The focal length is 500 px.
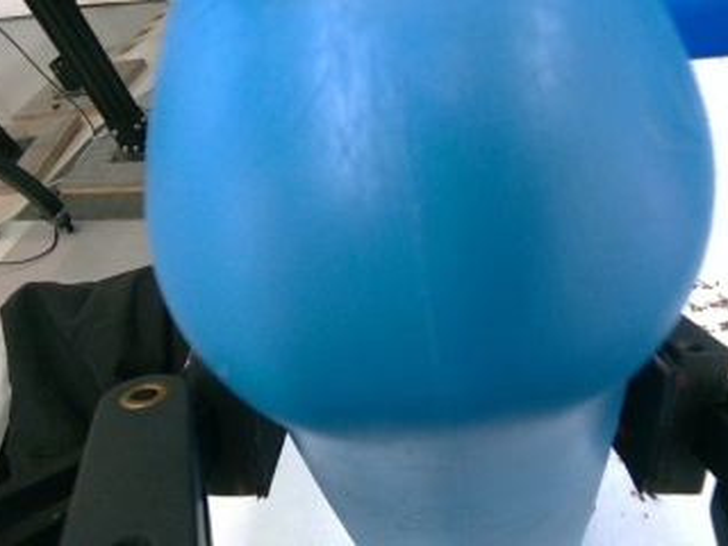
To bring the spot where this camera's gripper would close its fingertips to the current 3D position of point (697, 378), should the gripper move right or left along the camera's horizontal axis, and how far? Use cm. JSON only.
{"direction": "right", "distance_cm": 3.3}

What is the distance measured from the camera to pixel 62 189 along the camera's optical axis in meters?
1.58

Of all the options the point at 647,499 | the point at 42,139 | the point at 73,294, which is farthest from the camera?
the point at 42,139

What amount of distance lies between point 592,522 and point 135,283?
0.36 meters

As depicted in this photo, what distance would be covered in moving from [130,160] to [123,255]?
1.361ft

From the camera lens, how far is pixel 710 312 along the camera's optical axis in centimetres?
19.5

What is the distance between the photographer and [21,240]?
148.6 cm

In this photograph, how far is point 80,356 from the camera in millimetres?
366

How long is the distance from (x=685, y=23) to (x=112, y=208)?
153.2 centimetres

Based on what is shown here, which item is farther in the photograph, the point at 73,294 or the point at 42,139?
the point at 42,139

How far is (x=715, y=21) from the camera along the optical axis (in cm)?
29.7

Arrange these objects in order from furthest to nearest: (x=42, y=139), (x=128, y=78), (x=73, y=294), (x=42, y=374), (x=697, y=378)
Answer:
(x=128, y=78)
(x=42, y=139)
(x=73, y=294)
(x=42, y=374)
(x=697, y=378)

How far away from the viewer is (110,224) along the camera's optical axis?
1.46m

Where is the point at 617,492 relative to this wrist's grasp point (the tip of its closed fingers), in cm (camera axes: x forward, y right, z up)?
(4.9, 7.0, -6.6)

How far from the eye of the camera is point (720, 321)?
0.19 meters

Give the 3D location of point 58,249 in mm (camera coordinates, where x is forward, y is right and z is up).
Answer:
(1429, -857, 67)

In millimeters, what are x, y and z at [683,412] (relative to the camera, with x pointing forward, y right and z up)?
(70, 47, -21)

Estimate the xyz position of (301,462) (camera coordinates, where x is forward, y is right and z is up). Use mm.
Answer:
(191, -24, -73)

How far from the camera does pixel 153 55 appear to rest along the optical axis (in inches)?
86.45

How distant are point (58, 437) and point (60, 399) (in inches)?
1.14

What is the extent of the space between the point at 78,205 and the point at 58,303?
132.4 centimetres

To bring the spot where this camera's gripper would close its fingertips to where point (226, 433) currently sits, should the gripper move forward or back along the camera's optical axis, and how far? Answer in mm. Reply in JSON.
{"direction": "back", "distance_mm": 35}

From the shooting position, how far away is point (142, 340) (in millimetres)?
371

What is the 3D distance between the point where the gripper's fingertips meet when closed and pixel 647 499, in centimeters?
11.3

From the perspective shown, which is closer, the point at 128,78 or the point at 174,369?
the point at 174,369

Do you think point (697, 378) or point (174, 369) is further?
point (174, 369)

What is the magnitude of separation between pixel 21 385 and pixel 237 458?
0.35 meters
